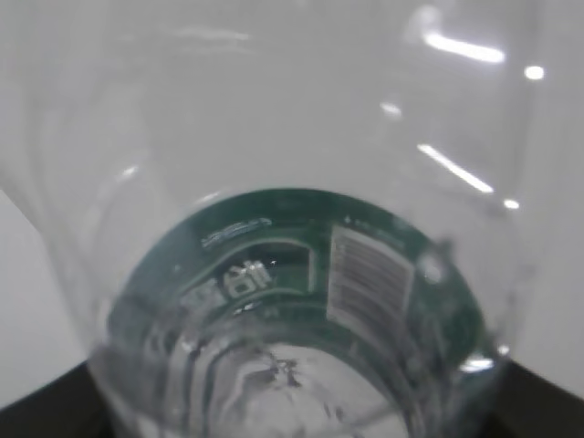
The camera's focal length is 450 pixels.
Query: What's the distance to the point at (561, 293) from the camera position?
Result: 40.4 cm
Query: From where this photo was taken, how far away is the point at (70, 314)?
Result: 38.1 cm
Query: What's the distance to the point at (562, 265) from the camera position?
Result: 40.1 cm
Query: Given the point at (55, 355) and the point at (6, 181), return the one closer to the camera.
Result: The point at (55, 355)
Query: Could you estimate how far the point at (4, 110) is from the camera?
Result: 41.4 cm
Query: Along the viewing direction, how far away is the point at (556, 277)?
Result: 40.2 cm
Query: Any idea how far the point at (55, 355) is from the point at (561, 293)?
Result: 42.7 cm
